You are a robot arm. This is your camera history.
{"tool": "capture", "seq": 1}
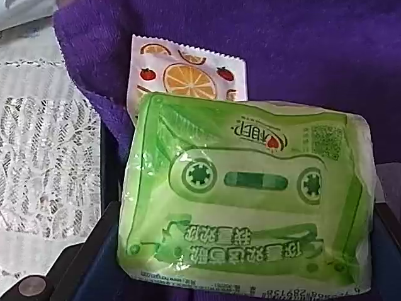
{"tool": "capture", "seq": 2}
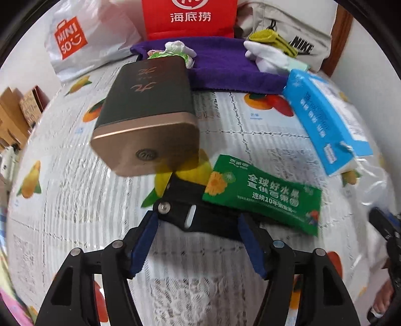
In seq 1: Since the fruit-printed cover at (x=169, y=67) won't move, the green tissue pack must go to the left in the image to meet it.
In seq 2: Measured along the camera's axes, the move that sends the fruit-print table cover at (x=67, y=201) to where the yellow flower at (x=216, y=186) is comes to 6.2 in to the right, 0.8 in up and 0.1 in forward.
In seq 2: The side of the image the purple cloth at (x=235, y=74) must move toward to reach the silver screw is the left.
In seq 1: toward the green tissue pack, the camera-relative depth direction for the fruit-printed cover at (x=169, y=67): closer
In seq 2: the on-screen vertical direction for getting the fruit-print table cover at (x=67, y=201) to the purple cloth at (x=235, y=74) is up
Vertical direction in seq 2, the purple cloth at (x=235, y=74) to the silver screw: down.
